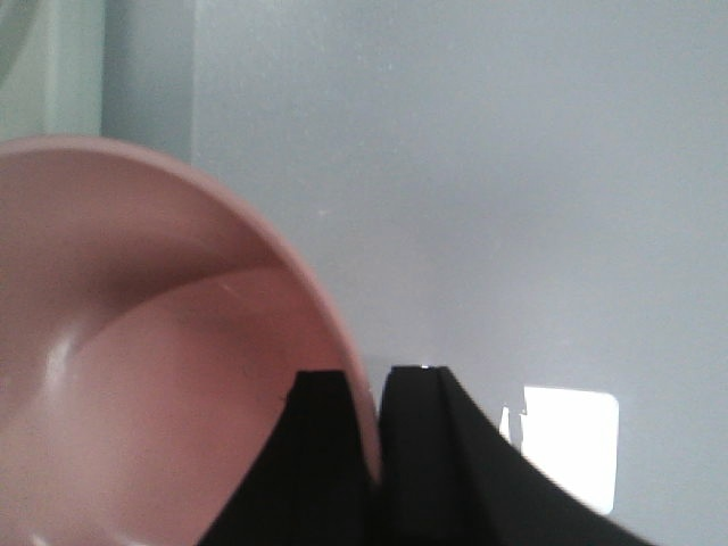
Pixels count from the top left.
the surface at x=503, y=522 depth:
6.7cm
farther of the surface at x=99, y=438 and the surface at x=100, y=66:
the surface at x=100, y=66
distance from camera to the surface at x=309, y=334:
15.4cm
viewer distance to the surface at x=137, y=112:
25.0cm
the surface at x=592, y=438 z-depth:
22.2cm
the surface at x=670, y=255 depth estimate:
21.6cm
